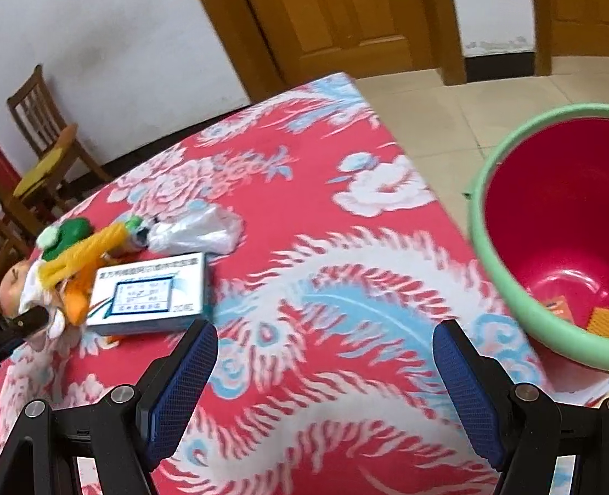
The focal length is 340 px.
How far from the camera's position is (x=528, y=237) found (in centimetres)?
34.6

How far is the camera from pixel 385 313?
173mm

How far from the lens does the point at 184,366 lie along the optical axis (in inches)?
3.51

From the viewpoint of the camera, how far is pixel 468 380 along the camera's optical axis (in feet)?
0.263

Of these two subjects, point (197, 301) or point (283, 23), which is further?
point (283, 23)

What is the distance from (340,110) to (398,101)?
116.4 cm

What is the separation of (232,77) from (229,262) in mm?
1406

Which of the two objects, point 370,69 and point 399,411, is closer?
point 399,411

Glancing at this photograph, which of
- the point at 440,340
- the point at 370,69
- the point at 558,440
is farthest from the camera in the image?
the point at 370,69

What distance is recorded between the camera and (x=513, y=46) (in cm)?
105.4

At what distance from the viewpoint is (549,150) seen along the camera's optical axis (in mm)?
260

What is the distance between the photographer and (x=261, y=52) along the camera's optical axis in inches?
56.26

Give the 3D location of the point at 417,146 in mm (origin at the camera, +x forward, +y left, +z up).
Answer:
(1105, -394, 352)

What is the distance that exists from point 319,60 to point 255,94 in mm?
372

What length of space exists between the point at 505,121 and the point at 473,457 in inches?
49.46

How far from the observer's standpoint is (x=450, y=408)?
13.0cm

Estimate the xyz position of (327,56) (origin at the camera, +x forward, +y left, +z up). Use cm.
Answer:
(148.2, -10.2, 93.5)

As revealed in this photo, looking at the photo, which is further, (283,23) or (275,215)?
(283,23)

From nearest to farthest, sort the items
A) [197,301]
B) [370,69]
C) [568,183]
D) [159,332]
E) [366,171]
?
[197,301]
[159,332]
[366,171]
[568,183]
[370,69]

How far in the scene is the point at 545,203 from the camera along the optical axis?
30.7 cm

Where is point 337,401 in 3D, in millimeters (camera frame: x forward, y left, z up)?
(153, -15, -75)

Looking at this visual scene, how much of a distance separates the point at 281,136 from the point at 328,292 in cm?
19.6

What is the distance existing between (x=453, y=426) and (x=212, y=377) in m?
0.135
